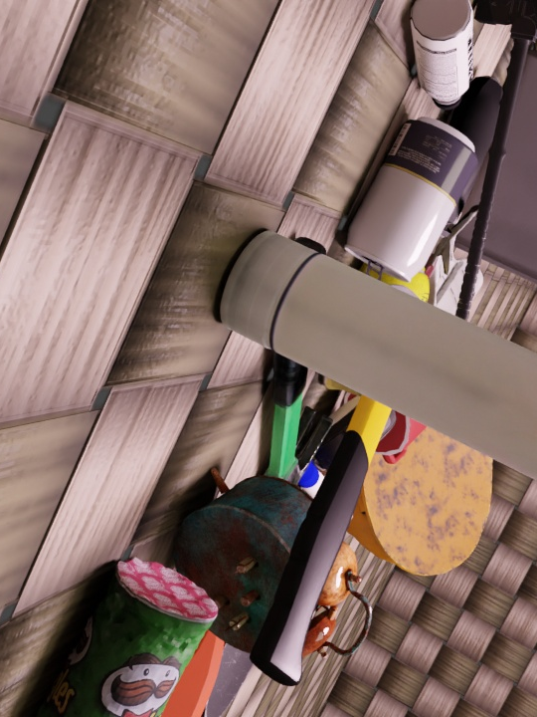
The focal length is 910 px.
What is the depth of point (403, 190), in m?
0.666
